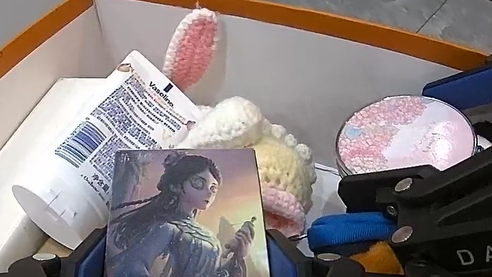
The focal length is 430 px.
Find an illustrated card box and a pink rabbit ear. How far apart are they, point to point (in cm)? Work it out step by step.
Illustrated card box: at (185, 257), depth ≈ 11.6 cm
Pink rabbit ear: at (191, 48), depth ≈ 22.2 cm
Gap in the image plane ≈ 8.1 cm
Depth gap = 22.2 - 11.6 = 10.6 cm
Straight-line distance = sqrt(gap in the image plane^2 + depth gap^2) = sqrt(8.1^2 + 10.6^2) = 13.3 cm
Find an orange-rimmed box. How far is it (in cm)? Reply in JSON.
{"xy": [309, 68], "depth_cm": 20.6}
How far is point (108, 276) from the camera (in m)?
0.112
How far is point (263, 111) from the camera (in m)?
0.233
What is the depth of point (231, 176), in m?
0.137
